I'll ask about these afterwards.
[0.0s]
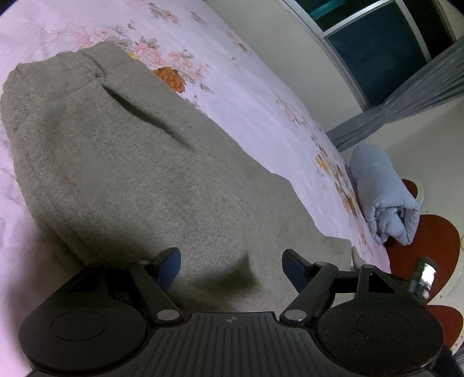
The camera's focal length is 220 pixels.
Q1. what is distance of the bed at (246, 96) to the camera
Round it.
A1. About 44 cm

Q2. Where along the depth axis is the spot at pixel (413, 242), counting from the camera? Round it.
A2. About 100 cm

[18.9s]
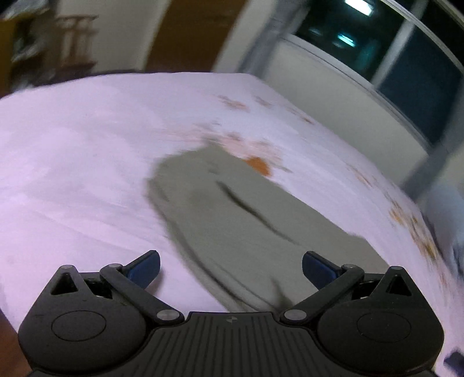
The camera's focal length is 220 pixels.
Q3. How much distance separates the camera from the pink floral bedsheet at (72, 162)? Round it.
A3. About 19 cm

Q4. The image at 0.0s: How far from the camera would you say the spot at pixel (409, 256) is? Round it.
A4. About 98 cm

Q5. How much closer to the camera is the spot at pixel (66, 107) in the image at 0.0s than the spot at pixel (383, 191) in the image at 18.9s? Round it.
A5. 61 cm

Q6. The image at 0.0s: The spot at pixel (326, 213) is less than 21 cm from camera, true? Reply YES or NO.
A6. NO

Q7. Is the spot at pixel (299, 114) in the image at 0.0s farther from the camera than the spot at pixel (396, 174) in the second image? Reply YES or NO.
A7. NO

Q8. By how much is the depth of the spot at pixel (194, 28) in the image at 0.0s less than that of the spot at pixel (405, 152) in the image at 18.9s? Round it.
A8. 85 cm

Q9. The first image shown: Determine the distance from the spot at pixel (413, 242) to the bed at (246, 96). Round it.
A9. About 135 cm

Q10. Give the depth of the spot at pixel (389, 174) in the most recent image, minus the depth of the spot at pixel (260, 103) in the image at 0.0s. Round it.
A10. 95 cm

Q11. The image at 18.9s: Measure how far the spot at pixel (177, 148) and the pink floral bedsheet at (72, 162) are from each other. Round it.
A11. About 15 cm

